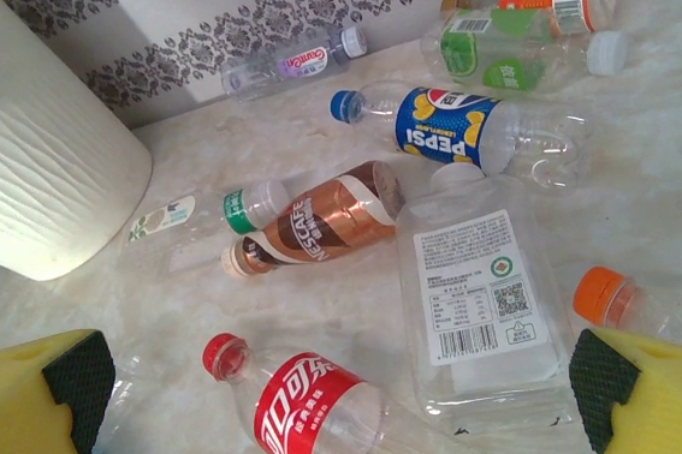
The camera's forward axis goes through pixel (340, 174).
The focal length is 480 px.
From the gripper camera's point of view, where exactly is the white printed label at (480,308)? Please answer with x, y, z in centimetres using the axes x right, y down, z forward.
(7.6, 7.2, 25.6)

